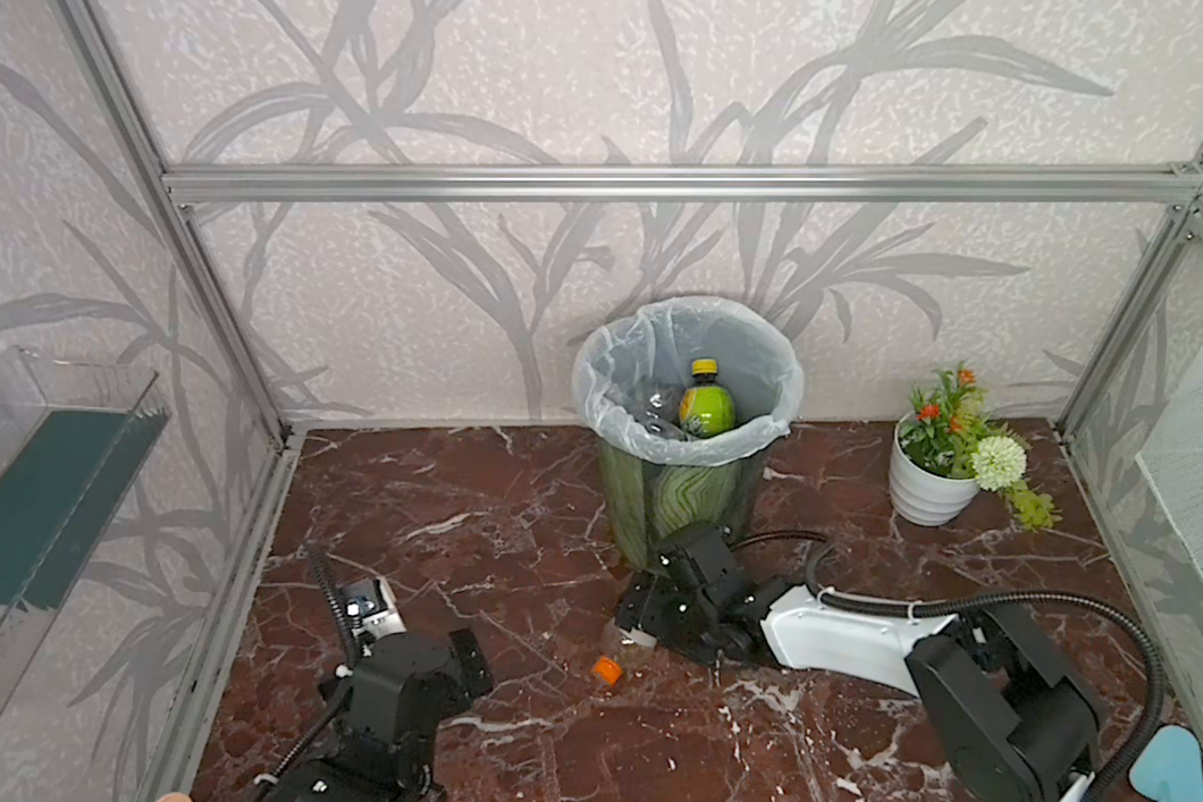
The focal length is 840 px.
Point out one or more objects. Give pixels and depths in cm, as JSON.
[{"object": "white pot with flowers", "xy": [949, 446], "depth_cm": 102.9}]
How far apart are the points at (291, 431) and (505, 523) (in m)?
0.393
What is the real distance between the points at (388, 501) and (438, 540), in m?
0.103
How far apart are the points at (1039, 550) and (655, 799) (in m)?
0.599
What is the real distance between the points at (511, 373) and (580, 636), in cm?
41.6
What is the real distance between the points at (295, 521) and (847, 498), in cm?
75.2
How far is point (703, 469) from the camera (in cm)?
88.4
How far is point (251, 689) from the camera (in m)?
0.968
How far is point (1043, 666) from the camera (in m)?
0.558
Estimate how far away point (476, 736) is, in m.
0.928
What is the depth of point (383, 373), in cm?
120.6
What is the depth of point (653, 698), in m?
0.959
